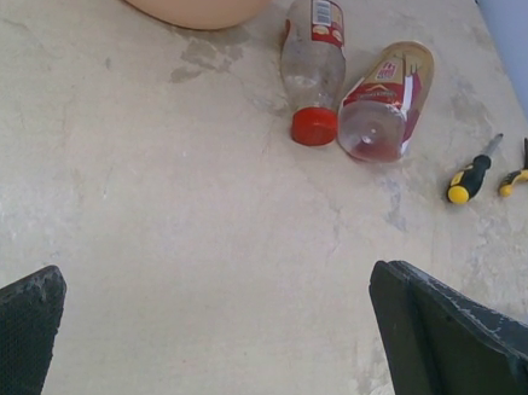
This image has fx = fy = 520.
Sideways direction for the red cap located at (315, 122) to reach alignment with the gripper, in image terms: left.
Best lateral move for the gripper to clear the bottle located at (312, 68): left.
